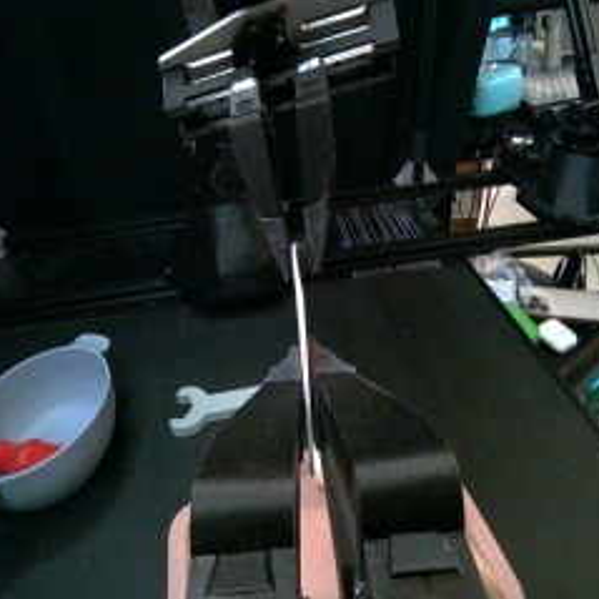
Question: What is the depth value of the spot at pixel (246, 552)? Roughly is fine. Use a full sentence.
Answer: Measured from the camera, the spot at pixel (246, 552) is 3 in away.

Question: how far away is the spot at pixel (244, 352) from the camera in this shot
Roughly is fine. Use a full sentence.
Answer: The camera's distance to the spot at pixel (244, 352) comes out to 19 in.

Question: what is distance of the spot at pixel (81, 547) to the camera
Roughly is fine. Use a full sentence.
Answer: From where the picture was taken, the spot at pixel (81, 547) is about 13 in away.

Question: In this image, is the spot at pixel (394, 161) over 50 in away from the camera?
Answer: Nope

